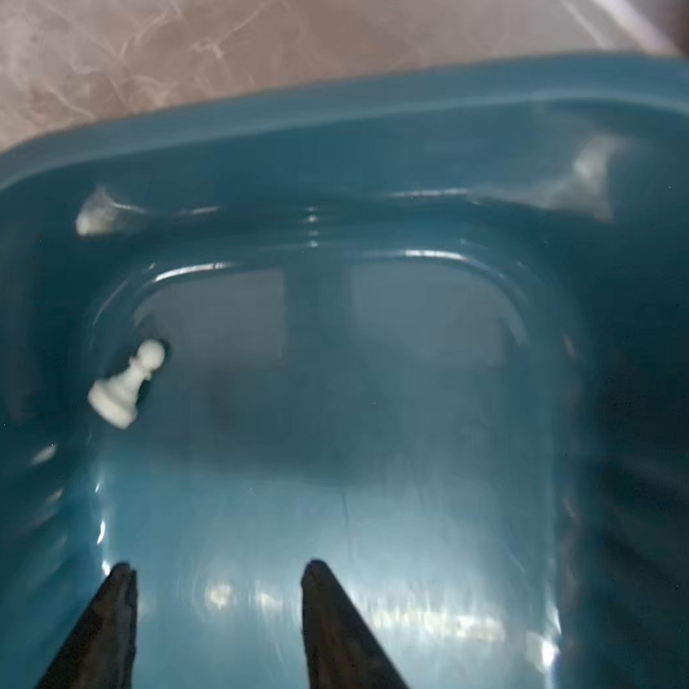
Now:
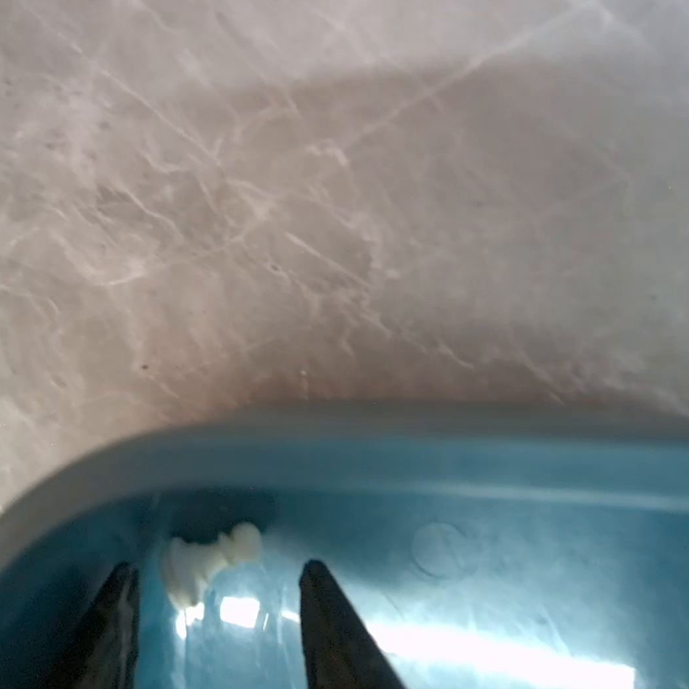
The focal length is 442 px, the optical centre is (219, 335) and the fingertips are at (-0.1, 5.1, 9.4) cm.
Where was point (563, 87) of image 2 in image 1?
out of view
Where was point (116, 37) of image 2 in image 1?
out of view
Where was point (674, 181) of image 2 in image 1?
[453, 51]
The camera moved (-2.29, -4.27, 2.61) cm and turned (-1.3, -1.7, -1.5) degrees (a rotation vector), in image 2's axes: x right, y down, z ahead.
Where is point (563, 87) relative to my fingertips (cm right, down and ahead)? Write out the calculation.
Same point in image 1: out of view, so can't triangulate
Estimated depth ≈ 9.1 cm
Right of the camera ≈ 7.1 cm
Down from the camera ≈ -4.8 cm
From the fingertips = (right, down, depth) − fingertips = (7.1, -4.8, 9.1) − (-0.1, 5.1, 9.4) = (7.2, -9.9, -0.3) cm
Is that point where the fingertips would close? no
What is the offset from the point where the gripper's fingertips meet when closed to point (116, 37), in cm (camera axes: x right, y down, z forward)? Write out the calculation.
Same point in image 1: out of view, so can't triangulate
Estimated depth ≈ 11.3 cm
Right of the camera ≈ -2.6 cm
Down from the camera ≈ -7.1 cm
From the fingertips = (right, down, depth) − fingertips = (-2.6, -7.1, 11.3) − (-0.1, 5.1, 9.4) = (-2.5, -12.2, 1.9) cm
Is that point where the fingertips would close? no
